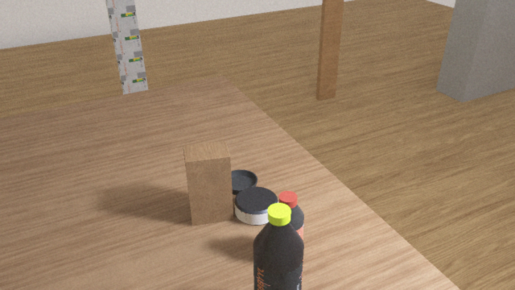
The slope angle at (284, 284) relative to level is 90 deg.
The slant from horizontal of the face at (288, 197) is 1 deg.
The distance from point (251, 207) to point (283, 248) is 10.3 inches.
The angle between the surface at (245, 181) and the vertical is 89 deg.
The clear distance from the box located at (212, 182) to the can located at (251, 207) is 0.2 inches.
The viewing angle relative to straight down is 59 deg.
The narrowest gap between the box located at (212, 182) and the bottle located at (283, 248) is 7.3 inches.
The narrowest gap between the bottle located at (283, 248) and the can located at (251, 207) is 6.1 inches.
